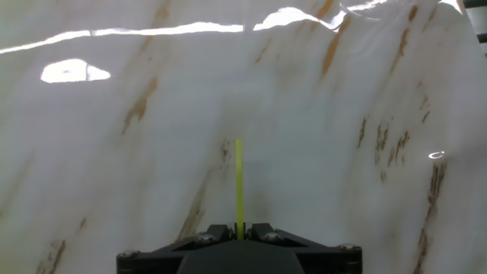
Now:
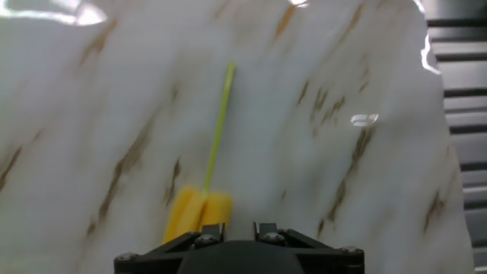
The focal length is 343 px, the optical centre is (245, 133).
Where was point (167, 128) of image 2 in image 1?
[221, 193]
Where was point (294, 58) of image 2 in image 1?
[345, 96]
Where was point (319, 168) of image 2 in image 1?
[394, 216]
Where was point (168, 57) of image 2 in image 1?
[211, 114]
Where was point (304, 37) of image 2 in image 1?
[353, 72]
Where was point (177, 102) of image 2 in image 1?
[228, 162]
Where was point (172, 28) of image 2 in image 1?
[211, 82]
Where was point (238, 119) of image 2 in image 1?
[296, 172]
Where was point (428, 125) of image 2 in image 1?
out of view
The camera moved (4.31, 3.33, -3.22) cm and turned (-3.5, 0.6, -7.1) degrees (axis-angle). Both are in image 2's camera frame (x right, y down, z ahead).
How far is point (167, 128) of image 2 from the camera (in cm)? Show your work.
Same point in image 1: (221, 193)
Lens distortion: small
Without the rotation = (221, 193) rotated by (3.5, -0.6, 7.1) degrees = (212, 168)
Parallax in x = 212 - 167 = 45 px
Pixels from centre = 212 - 245 = -33 px
Depth = (focal length × move right - pixels from centre × move ahead) / parallax = (343 × 4.31 - (-33) × (-3.22)) / 45 = (1478.33 - 106.26) / 45 = 1372.07 / 45 = 30.5 cm
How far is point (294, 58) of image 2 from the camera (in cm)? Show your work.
Same point in image 1: (345, 96)
Lens distortion: small
Without the rotation = (345, 96) rotated by (3.5, -0.6, 7.1) degrees = (347, 87)
Parallax in x = 347 - 294 = 53 px
Pixels from centre = 347 - 245 = 102 px
Depth = (focal length × move right - pixels from centre × move ahead) / parallax = (343 × 4.31 - 102 × (-3.22)) / 53 = (1478.33 - (-328.44)) / 53 = 1806.77 / 53 = 34.1 cm
